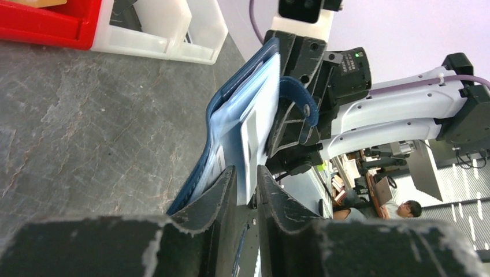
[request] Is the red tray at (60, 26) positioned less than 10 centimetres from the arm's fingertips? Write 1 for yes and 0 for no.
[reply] 0
